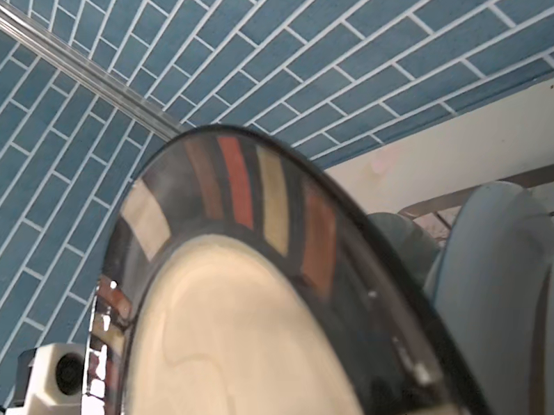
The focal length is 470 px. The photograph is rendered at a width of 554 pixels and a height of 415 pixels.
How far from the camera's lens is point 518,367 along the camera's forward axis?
0.633ft

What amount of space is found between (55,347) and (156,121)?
664mm

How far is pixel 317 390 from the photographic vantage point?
12.3 centimetres

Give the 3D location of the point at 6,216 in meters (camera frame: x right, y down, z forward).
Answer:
(-0.448, 0.016, 0.718)

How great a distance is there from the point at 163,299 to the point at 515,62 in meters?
0.493

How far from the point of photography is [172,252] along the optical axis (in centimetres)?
18.1

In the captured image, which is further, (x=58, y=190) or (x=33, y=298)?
(x=58, y=190)

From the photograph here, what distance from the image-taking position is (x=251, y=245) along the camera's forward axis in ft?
0.456

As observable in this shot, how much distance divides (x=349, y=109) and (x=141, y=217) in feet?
1.798

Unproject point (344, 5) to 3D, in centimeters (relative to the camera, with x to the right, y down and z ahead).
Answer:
(7.3, -21.7, 54.1)

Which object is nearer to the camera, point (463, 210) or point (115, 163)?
point (463, 210)

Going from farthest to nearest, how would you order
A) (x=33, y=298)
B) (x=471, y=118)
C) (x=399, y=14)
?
(x=33, y=298), (x=471, y=118), (x=399, y=14)

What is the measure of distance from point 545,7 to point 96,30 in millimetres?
615

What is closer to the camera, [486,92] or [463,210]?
[463,210]

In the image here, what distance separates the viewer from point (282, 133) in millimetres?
804

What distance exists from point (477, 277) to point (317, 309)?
106 mm

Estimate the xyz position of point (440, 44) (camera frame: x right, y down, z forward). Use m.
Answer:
(0.176, -0.172, 0.549)

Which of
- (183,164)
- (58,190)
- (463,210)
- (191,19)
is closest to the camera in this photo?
(183,164)

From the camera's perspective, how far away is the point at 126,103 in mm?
851

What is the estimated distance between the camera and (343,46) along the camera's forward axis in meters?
0.597

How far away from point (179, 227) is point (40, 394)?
0.529 ft

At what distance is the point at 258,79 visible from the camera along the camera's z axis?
705mm

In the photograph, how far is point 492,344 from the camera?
0.619 ft
